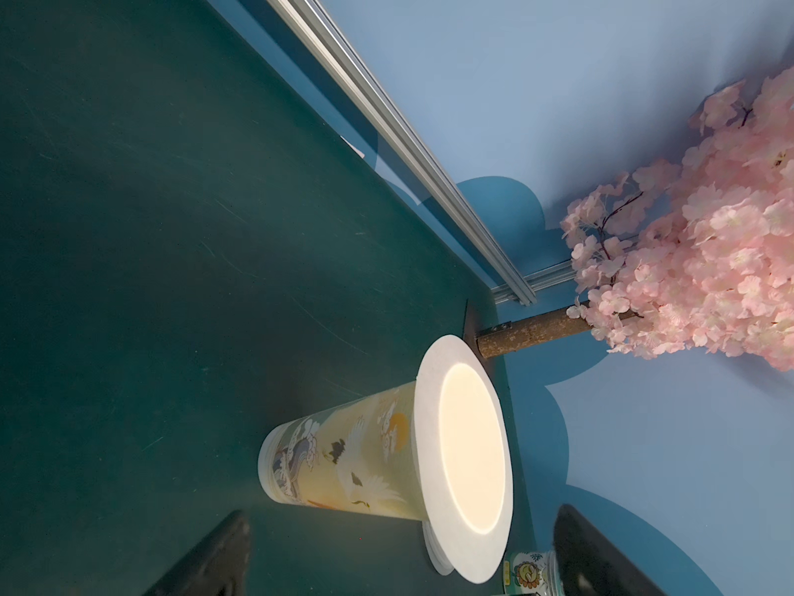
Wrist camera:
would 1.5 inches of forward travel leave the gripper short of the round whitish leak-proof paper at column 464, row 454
Yes.
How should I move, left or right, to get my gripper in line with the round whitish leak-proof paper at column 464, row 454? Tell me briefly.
Right, that's it.
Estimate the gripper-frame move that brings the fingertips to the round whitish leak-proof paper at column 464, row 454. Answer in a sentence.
Shift 1.3 inches to the right, 2.0 inches down and 2.5 inches forward.
